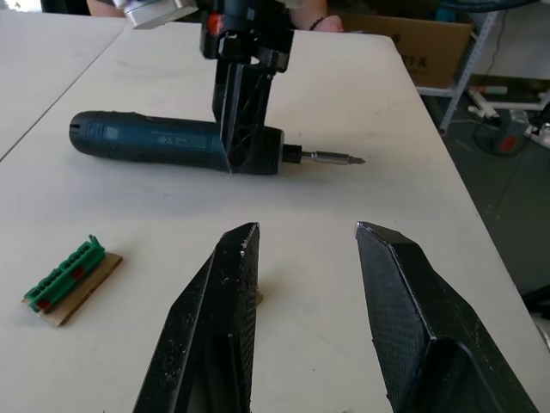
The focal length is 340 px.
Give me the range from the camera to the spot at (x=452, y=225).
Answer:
0.256 m, roughly.
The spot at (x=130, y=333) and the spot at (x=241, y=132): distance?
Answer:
About 0.138 m apart.
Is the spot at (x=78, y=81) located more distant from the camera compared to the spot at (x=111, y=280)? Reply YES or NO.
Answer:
YES
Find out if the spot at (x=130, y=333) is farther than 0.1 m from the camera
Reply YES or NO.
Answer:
YES
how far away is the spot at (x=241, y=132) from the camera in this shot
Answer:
Maybe 0.223 m.
